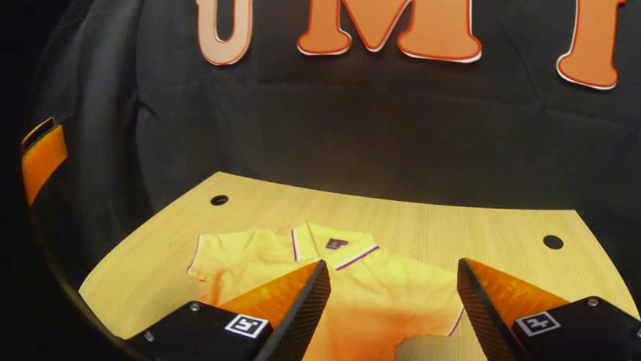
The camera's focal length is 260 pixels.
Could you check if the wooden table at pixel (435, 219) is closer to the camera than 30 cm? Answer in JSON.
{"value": false}
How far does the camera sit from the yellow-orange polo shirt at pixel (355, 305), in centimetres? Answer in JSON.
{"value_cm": 32.6}
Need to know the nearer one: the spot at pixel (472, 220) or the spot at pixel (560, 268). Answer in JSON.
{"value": "spot at pixel (560, 268)"}
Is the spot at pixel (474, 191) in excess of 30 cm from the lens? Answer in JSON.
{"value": true}
